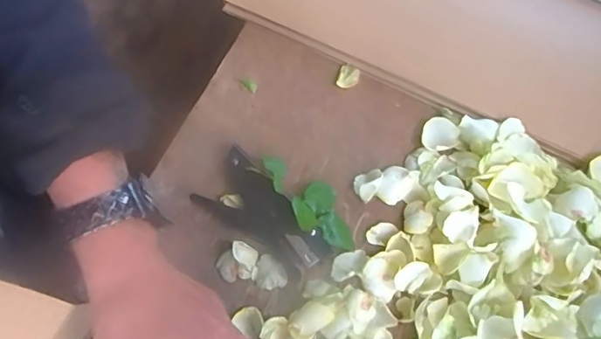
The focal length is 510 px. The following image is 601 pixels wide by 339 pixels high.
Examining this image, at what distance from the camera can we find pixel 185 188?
21.44 inches

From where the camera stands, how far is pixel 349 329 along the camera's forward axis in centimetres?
48.5

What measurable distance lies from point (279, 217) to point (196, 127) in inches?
5.61

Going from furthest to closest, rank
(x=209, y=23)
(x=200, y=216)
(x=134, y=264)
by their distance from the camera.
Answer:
(x=209, y=23) > (x=200, y=216) > (x=134, y=264)

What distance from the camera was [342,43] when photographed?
0.586m

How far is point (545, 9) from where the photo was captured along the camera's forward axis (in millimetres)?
596

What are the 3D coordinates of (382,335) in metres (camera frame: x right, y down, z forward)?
(0.079, 0.160, 0.487)

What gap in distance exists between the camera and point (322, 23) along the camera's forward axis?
1.947 ft

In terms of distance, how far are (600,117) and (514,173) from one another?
128 millimetres

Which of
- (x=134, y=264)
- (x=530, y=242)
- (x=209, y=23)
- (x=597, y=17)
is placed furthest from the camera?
(x=209, y=23)

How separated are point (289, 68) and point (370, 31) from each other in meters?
0.104

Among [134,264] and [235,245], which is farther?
[235,245]

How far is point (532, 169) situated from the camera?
1.698ft

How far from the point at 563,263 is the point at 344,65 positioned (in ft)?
1.009

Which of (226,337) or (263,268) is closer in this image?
(226,337)

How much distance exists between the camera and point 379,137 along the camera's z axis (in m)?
0.570

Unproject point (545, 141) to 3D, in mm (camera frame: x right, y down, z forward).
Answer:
(265, -31, 548)

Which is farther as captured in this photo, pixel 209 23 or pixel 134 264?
pixel 209 23

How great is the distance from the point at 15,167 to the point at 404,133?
39.4 centimetres

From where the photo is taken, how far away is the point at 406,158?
554mm

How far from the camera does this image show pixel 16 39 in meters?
0.289

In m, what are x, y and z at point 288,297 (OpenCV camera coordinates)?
(-0.012, 0.129, 0.510)

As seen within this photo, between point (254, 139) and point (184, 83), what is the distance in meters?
0.955
